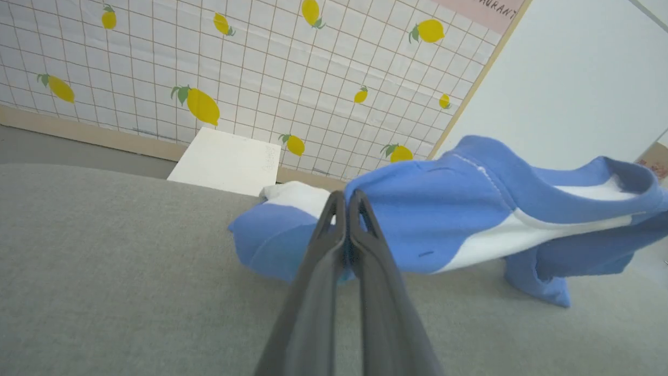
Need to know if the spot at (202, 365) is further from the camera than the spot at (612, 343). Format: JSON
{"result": false}
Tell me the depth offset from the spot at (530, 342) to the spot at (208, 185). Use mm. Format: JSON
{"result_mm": 313}
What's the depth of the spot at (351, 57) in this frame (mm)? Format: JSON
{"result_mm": 630}
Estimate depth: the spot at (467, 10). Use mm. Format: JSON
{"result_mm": 584}
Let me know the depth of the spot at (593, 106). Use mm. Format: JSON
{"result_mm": 979}
